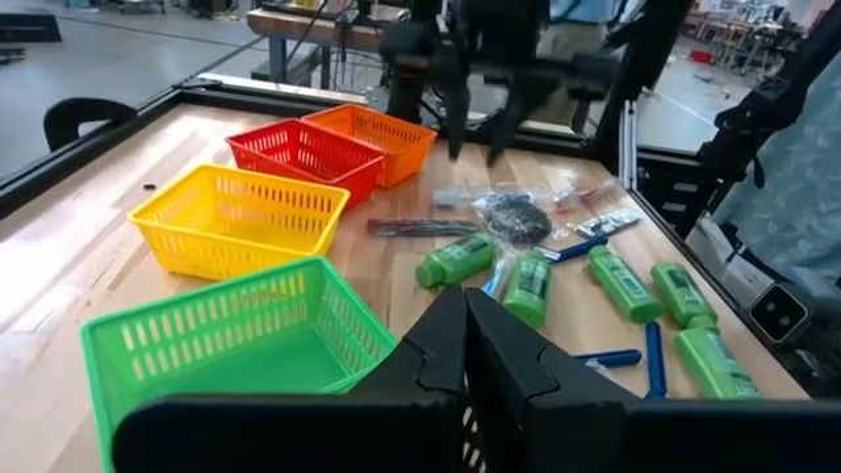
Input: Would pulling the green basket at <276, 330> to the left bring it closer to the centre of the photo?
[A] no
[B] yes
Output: A
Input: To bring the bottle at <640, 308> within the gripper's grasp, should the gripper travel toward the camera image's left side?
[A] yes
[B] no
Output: B
